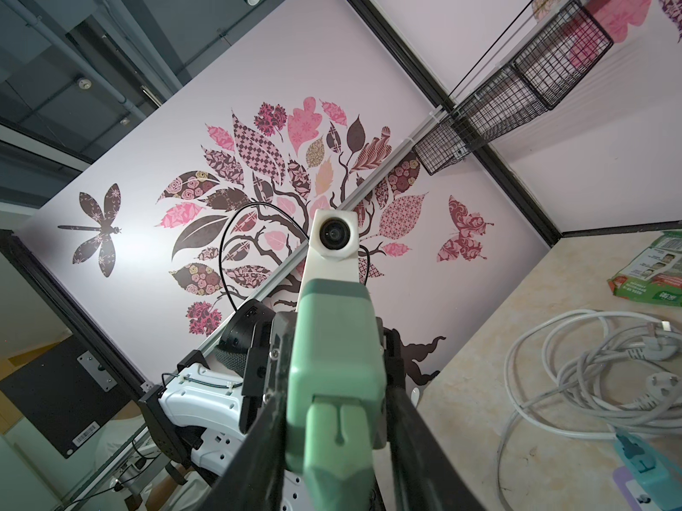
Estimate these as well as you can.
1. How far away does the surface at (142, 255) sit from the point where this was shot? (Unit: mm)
Depth: 700 millimetres.
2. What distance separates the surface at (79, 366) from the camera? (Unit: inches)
It's roughly 29.3 inches from the lens.
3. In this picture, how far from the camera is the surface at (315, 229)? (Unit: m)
It's about 0.201 metres away.
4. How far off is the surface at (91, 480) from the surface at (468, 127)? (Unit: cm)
Estimated: 128.6 centimetres.
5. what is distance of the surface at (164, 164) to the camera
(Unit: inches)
Roughly 27.7 inches from the viewpoint.
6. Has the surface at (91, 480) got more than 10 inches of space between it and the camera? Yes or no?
Yes.
